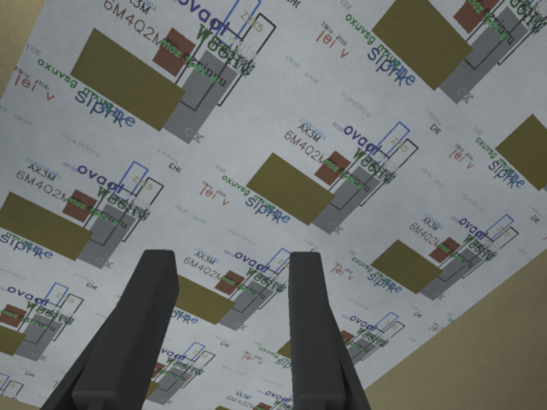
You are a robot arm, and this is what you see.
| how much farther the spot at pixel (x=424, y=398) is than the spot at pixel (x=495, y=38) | 9.9 centimetres |
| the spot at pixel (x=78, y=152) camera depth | 13.2 centimetres |
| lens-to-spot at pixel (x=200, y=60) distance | 12.1 centimetres |
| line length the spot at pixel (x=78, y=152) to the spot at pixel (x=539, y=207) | 18.3 centimetres |
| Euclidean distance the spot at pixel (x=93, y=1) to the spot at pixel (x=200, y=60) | 3.3 centimetres |
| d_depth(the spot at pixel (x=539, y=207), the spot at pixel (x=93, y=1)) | 5.1 centimetres |
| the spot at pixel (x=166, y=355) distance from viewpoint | 18.7 centimetres |
